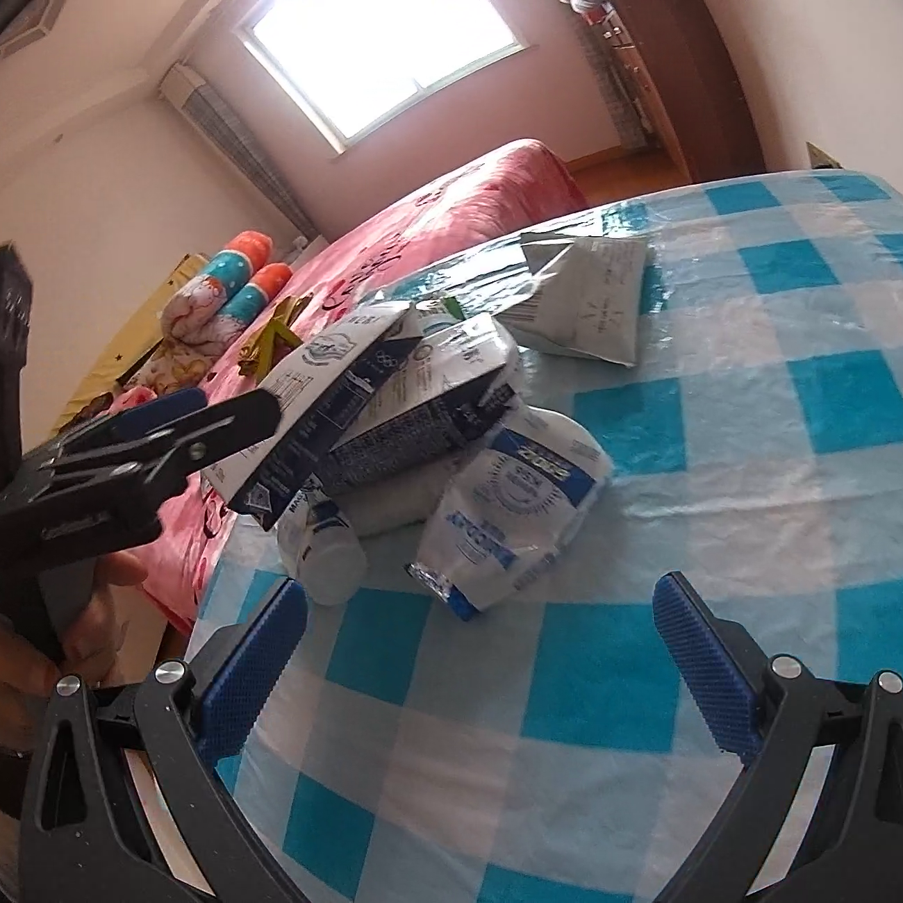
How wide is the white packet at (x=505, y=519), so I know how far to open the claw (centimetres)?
about 5.3 cm

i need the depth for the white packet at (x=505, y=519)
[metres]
about 0.171 m

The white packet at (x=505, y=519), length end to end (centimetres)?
about 9.2 cm

